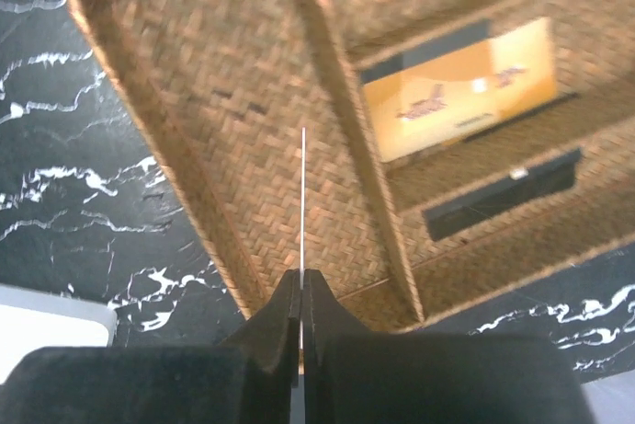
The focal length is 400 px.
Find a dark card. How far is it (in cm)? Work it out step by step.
Position in the image: (501, 193)
Endpoints: (426, 225), (577, 165)
Size in the image = √((577 − 426)² + (225 − 165)²) = 162 px
Physical size ≈ 11.8 cm
Distance = focal length × physical size / size in the image = 400 × 11.8 / 162 = 29.1 cm
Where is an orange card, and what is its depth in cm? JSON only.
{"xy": [460, 87], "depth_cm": 25.9}
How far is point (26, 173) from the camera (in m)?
0.249
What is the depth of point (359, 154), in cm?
24.0
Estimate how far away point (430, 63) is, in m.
0.250
